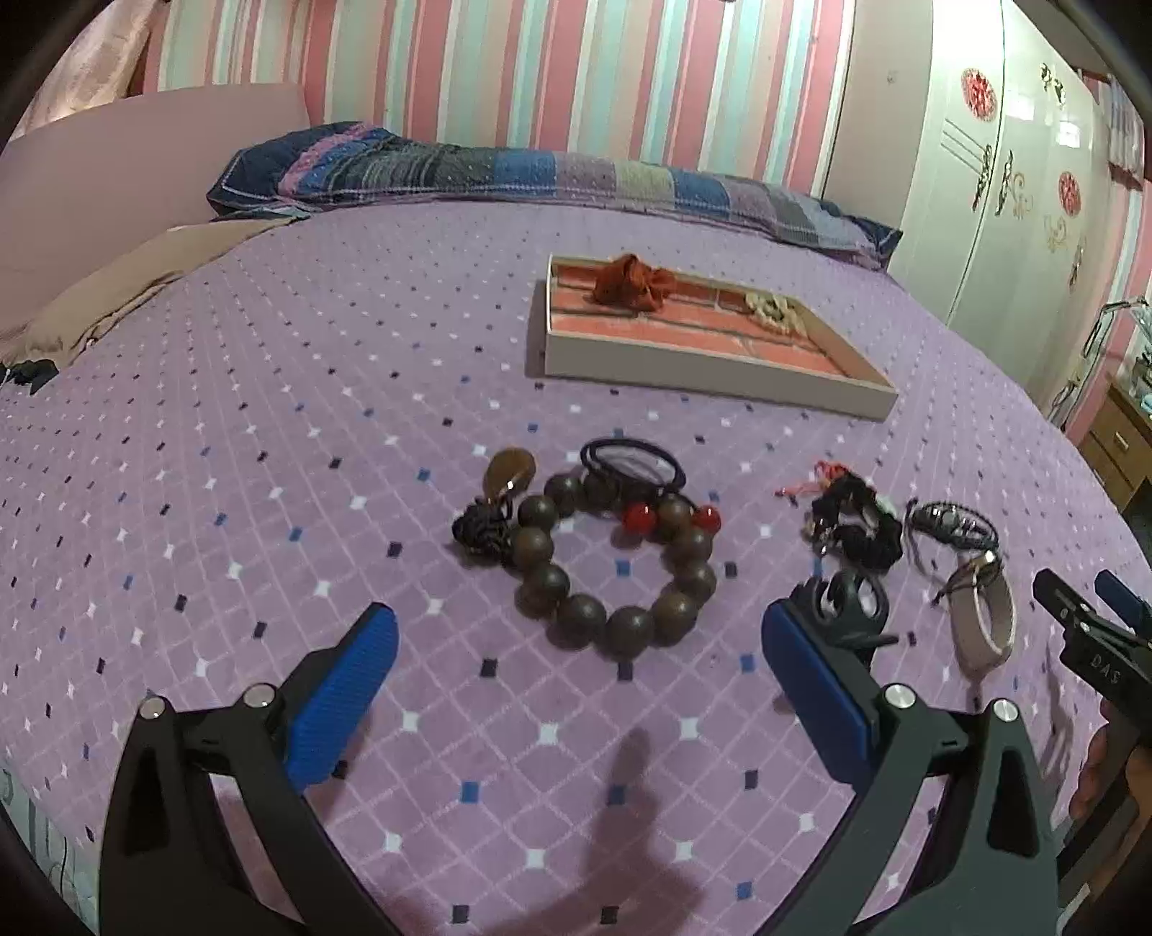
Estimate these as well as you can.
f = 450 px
Query: A snug case is made for the brown pendant and another for the orange scrunchie. Which case should the gripper reach for to store the orange scrunchie, the smaller box or the bigger box?
A) the smaller box
B) the bigger box
Result: B
Query: If I'm setting the brown pendant down, will it need less room than the orange scrunchie?
A) no
B) yes
Result: B
